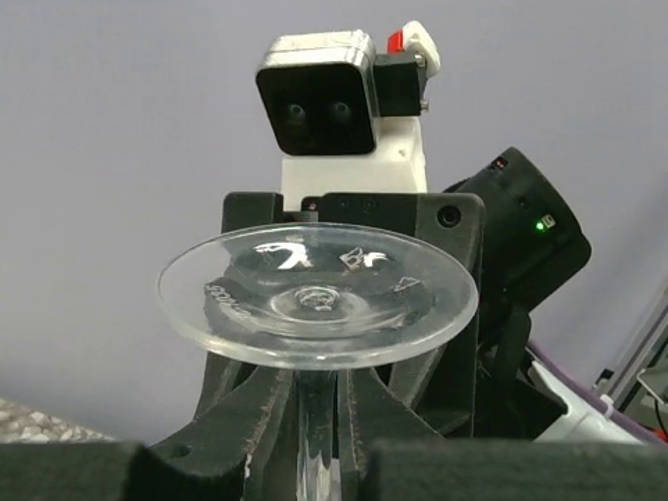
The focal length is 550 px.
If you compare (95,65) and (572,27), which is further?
(95,65)

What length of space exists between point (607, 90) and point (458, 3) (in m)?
0.175

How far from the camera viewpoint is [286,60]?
0.200m

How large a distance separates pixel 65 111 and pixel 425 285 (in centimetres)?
60.1

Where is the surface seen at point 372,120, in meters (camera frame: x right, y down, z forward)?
(0.015, -0.049, 0.207)

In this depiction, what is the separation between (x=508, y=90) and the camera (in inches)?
21.87

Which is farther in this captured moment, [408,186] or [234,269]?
[408,186]

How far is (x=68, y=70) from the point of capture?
0.595 metres

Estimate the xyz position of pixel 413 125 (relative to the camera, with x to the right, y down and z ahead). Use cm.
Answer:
(3.1, -4.9, 21.8)

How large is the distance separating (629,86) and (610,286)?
0.225 m

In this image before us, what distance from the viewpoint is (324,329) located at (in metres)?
0.111

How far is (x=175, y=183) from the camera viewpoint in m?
0.627

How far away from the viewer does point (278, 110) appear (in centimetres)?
21.1

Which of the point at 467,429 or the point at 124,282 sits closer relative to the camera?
the point at 467,429

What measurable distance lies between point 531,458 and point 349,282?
0.329ft

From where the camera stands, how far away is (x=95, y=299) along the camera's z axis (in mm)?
692

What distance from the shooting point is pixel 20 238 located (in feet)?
2.213

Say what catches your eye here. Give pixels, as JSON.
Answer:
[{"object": "glass", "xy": [317, 303]}]
